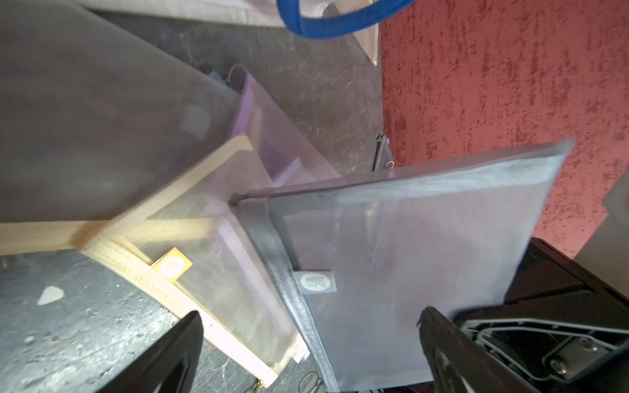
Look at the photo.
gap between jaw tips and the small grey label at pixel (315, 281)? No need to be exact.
0.02 m
